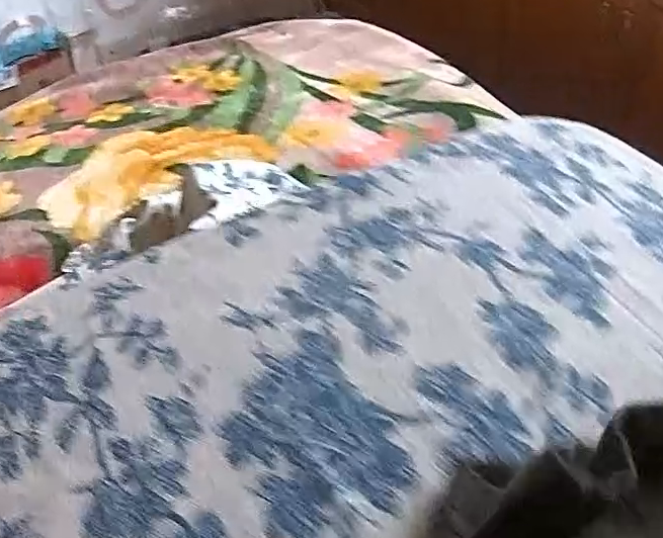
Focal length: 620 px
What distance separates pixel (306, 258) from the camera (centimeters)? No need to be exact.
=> 23
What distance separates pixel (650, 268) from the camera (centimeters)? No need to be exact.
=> 22
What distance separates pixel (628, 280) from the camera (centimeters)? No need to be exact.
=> 22
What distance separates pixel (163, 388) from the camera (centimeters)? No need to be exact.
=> 18
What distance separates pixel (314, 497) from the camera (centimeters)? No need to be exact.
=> 15
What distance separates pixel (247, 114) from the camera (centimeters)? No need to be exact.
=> 92
